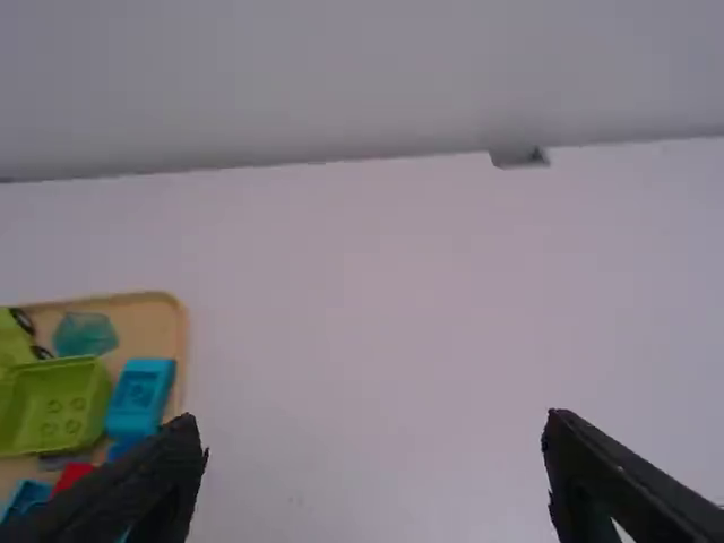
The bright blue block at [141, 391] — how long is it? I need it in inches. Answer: 2.3
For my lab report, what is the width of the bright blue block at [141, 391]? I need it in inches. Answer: 1.5
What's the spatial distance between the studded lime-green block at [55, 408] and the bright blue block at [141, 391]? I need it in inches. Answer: 2.2
